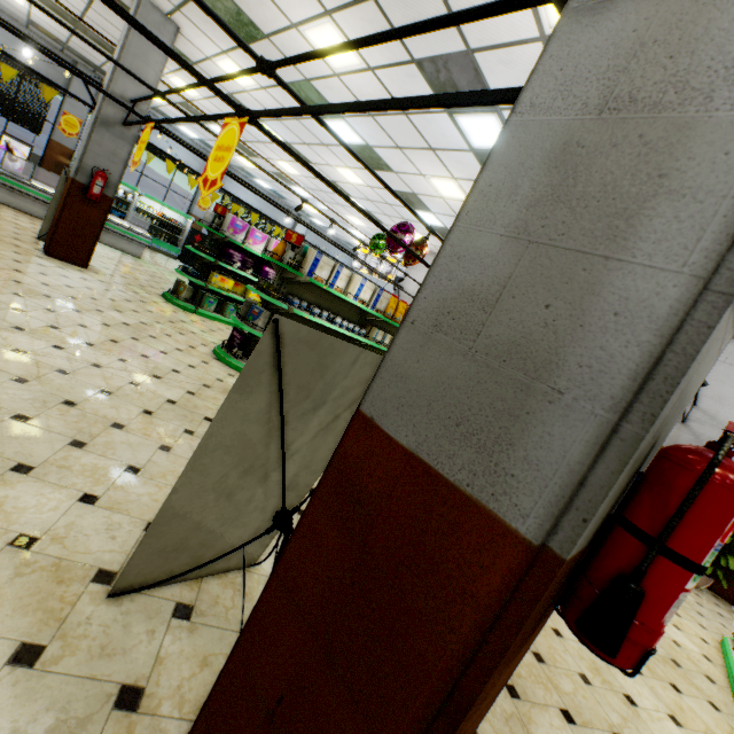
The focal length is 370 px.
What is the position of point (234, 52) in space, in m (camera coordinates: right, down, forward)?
(-2.47, -5.87, 6.84)

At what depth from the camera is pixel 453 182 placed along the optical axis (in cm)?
755

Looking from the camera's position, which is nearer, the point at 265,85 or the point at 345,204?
the point at 265,85

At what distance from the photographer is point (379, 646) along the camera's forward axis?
0.94 metres

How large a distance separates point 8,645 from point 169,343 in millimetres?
4860

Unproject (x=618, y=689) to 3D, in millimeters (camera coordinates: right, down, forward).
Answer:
(2121, 2720, 3092)

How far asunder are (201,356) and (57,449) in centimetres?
349

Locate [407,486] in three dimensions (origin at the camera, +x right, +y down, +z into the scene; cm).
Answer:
(11, 32, 99)

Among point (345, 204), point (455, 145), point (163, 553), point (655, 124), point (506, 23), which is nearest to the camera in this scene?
point (655, 124)

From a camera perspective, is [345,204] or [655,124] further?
[345,204]

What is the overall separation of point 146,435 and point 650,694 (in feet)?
16.5

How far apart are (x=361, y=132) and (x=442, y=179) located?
6.17 ft

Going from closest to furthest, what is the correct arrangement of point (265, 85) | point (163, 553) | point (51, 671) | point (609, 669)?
1. point (51, 671)
2. point (163, 553)
3. point (609, 669)
4. point (265, 85)

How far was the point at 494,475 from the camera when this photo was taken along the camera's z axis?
33.6 inches

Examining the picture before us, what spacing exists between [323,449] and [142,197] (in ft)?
59.7

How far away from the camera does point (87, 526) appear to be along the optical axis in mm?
2141

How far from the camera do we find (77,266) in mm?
7473

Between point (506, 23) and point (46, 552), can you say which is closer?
point (46, 552)

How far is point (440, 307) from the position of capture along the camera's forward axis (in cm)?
105

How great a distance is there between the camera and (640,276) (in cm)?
75

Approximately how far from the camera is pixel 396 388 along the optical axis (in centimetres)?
109

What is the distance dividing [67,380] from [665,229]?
439cm

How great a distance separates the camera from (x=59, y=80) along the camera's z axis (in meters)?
12.9
